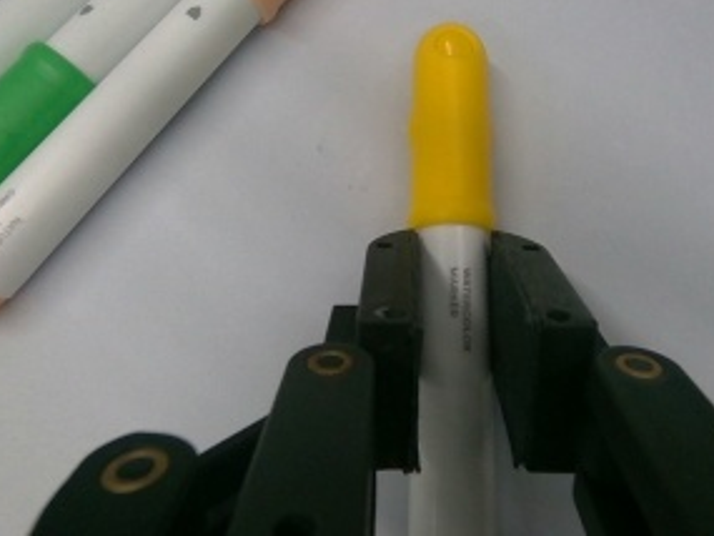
Give your best guess for how wide the yellow-capped marker is.
A) 2.5 centimetres
B) 1.4 centimetres
=> B
Need depth of the yellow-capped marker from the camera.
A) 5.9 centimetres
B) 9.4 centimetres
=> B
